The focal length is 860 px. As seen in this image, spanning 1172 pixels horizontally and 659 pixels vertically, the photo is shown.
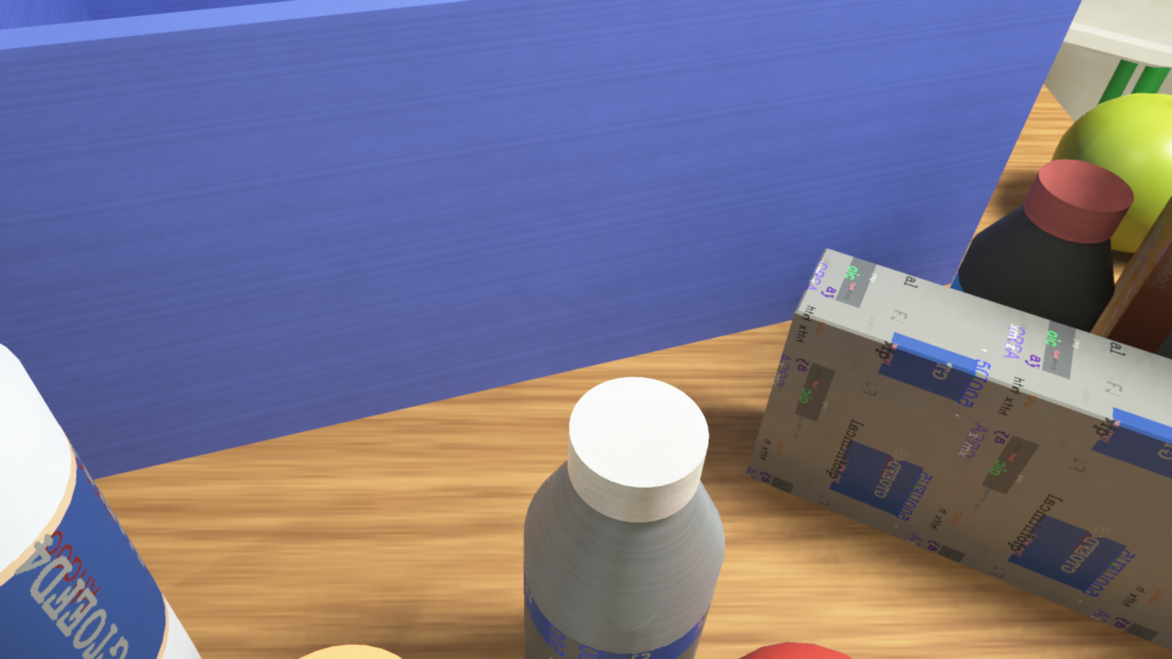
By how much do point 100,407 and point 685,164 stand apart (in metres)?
0.23

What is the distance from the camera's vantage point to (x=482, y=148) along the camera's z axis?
0.28m

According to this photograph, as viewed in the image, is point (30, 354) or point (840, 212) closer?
point (30, 354)

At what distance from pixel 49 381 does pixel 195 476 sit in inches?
2.51

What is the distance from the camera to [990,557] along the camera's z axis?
0.31 meters

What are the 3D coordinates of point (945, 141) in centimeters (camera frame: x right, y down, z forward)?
(14.9, -7.8, 35.7)

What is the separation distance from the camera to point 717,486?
33.8 centimetres

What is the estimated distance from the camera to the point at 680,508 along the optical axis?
18.6 centimetres

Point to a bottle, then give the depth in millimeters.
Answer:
(624,531), 188 millimeters

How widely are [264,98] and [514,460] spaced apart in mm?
164

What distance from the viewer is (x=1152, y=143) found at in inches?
15.94

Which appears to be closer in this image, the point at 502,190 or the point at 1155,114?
the point at 502,190

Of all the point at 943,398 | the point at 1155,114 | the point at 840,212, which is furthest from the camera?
the point at 1155,114

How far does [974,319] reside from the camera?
27.8 centimetres

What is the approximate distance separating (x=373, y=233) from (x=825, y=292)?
0.15 m

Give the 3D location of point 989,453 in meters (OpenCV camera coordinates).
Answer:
(0.130, 0.040, 0.279)

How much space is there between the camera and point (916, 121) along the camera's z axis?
343mm

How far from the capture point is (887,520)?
32.0cm
